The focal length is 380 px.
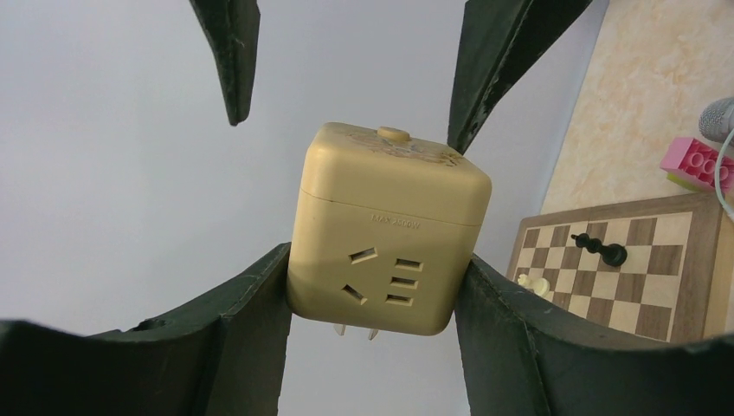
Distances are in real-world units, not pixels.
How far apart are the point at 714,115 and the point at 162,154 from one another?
25.19 inches

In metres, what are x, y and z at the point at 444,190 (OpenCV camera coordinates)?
(0.020, -0.005, 0.106)

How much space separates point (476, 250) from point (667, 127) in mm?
300

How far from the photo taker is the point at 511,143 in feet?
2.072

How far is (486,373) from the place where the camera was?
0.101 m

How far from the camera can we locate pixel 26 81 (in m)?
0.486

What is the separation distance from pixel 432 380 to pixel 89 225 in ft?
1.785

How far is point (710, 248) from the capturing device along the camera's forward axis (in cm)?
33.0

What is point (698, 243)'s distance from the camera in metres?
0.339

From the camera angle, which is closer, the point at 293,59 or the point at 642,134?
the point at 642,134

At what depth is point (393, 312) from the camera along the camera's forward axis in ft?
0.385

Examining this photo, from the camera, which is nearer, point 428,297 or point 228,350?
point 228,350

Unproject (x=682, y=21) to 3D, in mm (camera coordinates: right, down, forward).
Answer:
(408, -246, 489)

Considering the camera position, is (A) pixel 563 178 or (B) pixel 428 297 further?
(A) pixel 563 178

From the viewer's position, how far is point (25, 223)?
48.2 cm

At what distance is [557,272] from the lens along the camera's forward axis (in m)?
0.489

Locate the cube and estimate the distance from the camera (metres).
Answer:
[389,233], 0.109 metres

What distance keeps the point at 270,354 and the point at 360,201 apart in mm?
52
